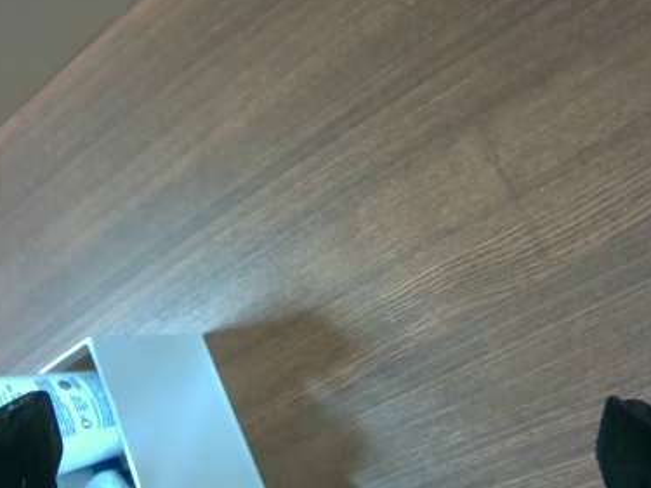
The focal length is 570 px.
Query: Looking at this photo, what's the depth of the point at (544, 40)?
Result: 338mm
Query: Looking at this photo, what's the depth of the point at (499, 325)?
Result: 329mm
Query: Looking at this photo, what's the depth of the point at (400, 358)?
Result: 353mm
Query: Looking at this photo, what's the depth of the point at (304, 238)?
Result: 394mm
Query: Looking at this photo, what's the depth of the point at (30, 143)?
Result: 539mm
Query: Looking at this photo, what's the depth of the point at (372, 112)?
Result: 383mm
